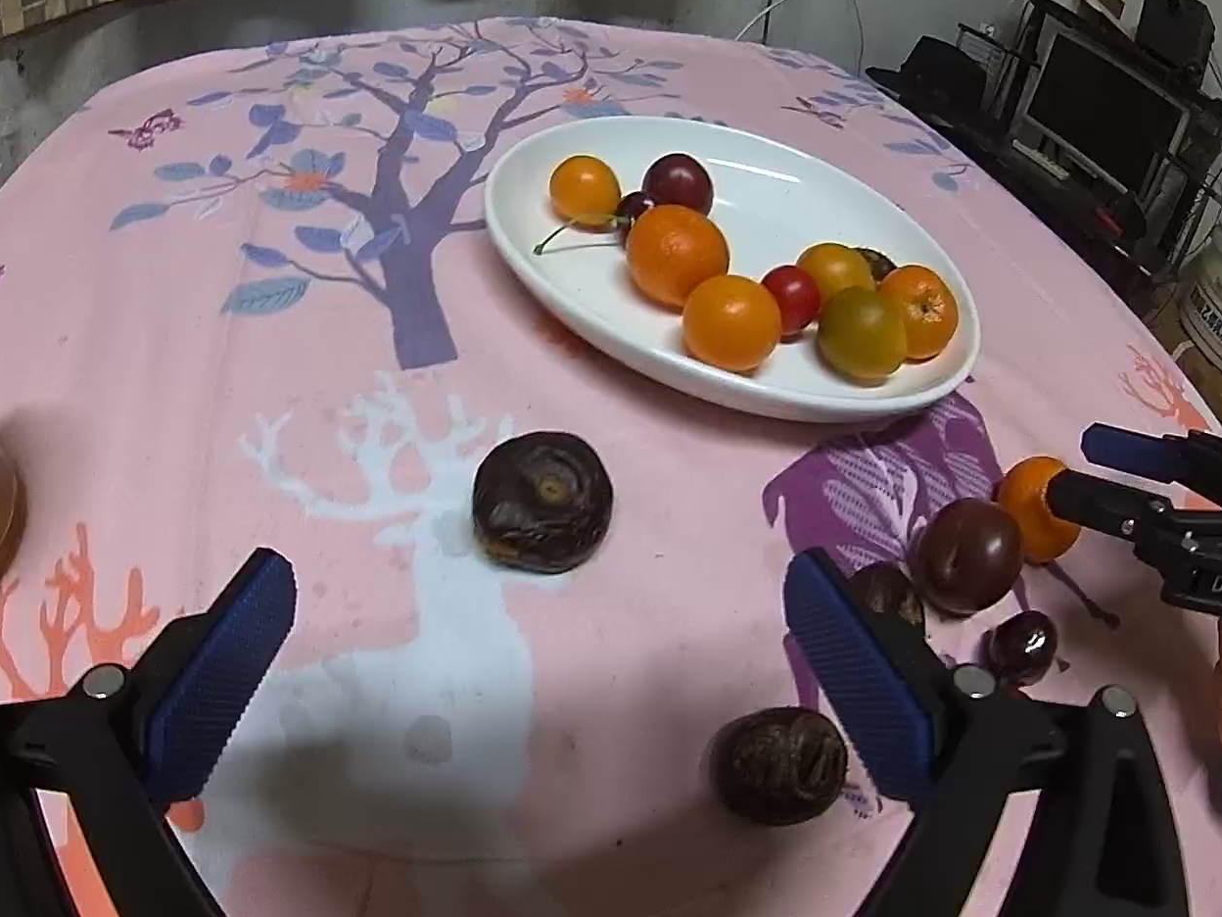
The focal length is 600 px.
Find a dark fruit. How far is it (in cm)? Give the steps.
Position in the image: (542, 499)
Endpoints: (542, 431), (542, 574)
Apparent span = 574 − 431 = 143 px
Physical span ≈ 4.5 cm
Distance from the camera = focal length × physical span ÷ apparent span = 600 × 4.5 ÷ 143 = 18.9 cm
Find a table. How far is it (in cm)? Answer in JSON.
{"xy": [175, 352], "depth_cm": 22.6}
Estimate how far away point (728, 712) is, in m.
0.149
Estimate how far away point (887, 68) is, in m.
1.125
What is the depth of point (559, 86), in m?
0.452
